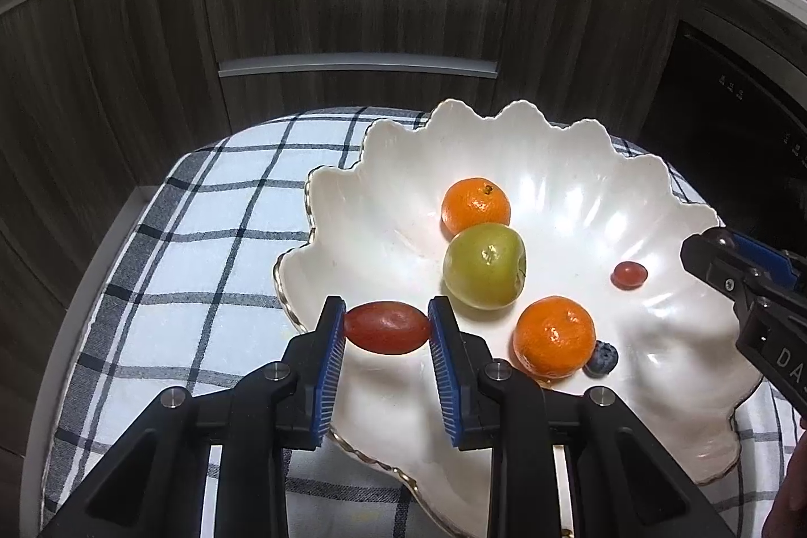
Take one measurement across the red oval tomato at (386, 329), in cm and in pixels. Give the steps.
True size ≈ 1.9 cm
Opposite edges: (386, 355), (388, 301)
Size in pixels = sqrt((388 - 386)^2 + (355 - 301)^2) = 54 px
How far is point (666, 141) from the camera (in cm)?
58.3
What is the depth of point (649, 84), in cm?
60.2
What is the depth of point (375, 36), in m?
0.602
